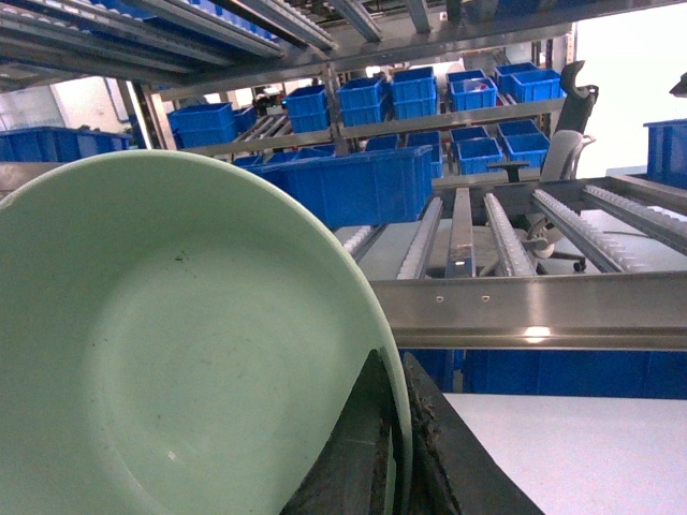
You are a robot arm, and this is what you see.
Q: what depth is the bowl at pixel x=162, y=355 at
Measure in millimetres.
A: 137 millimetres
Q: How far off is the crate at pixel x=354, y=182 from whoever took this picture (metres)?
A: 1.051 metres
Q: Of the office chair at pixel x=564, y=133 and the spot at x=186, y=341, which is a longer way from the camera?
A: The office chair at pixel x=564, y=133
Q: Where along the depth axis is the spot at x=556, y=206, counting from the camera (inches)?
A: 41.1 inches
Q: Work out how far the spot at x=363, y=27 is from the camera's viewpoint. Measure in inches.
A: 43.3 inches
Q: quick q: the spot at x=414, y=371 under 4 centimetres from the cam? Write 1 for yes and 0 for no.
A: 0
